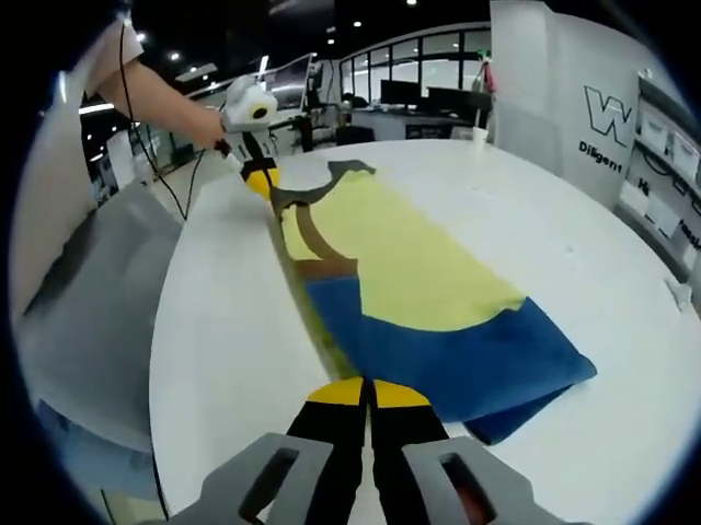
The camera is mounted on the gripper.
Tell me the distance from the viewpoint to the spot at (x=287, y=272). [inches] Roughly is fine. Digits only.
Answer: 10
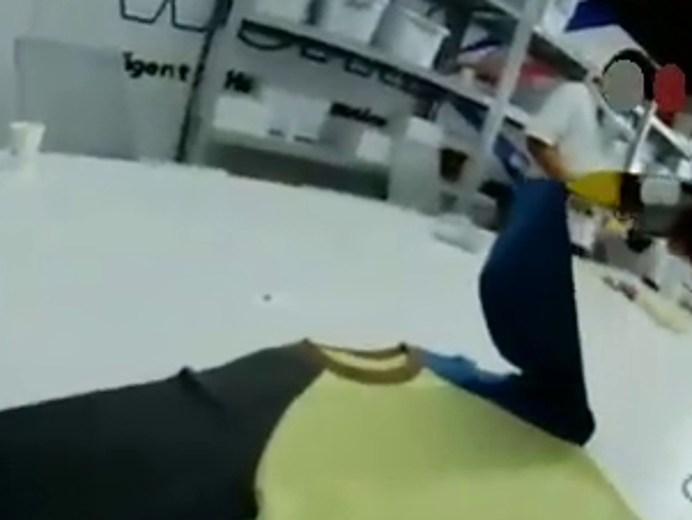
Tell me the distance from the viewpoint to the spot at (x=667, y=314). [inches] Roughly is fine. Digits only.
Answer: 52
